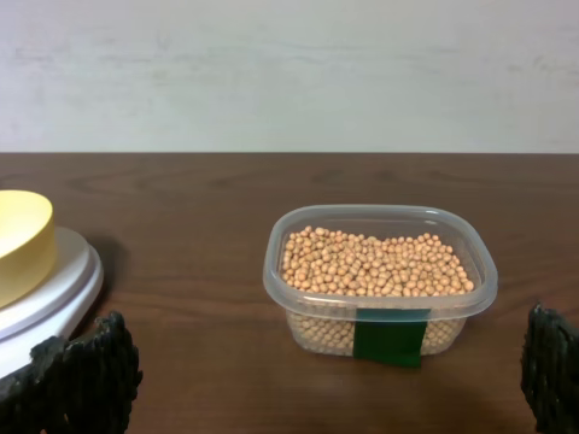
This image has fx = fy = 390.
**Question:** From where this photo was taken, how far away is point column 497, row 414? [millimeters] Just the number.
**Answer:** 242

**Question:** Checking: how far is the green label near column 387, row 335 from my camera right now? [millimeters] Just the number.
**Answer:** 257

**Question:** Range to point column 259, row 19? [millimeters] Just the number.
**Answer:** 519

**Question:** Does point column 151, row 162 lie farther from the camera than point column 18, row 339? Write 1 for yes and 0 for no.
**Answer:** 1

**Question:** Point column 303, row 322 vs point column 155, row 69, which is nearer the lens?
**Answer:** point column 303, row 322

